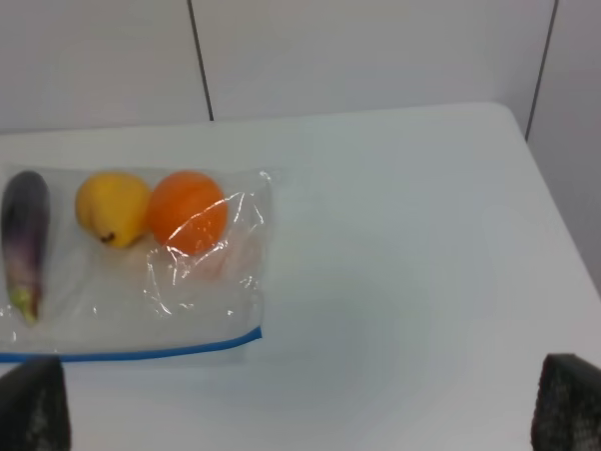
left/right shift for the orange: Left 87 millimeters
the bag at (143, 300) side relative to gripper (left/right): Left
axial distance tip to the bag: 373 millimeters
